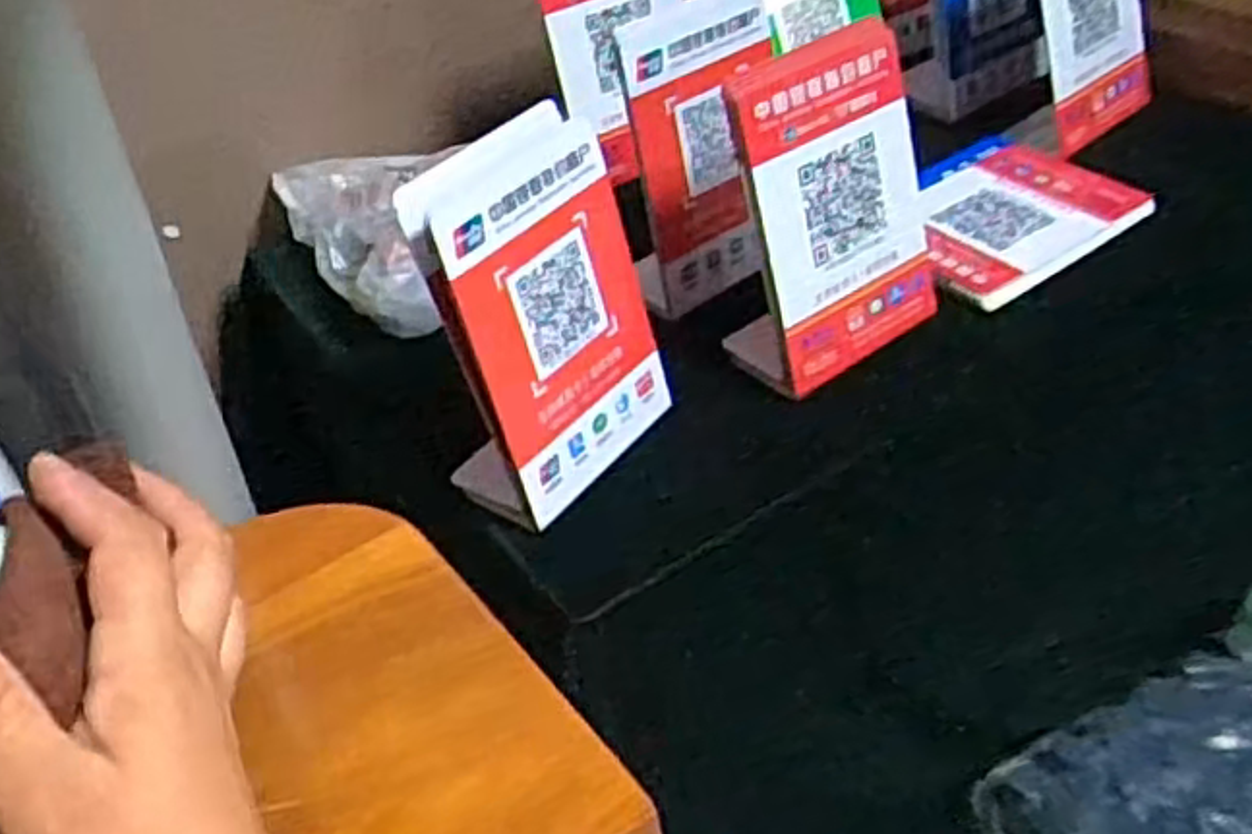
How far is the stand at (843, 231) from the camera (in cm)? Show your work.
Endpoints: (790, 51), (838, 376)
Actual size ≈ 17.1 cm
Size in the image = √((838 − 790)² + (376 − 51)²) = 329 px
Focal length ≈ 1180 px
Distance = focal length × actual size / size in the image = 1180 × 17.1 / 329 = 61.3 cm
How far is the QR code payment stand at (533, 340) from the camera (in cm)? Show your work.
Endpoints: (484, 136), (587, 489)
Actual size ≈ 17.3 cm
Size in the image = √((587 − 484)² + (489 − 136)²) = 368 px
Distance = focal length × actual size / size in the image = 1180 × 17.3 / 368 = 55.5 cm
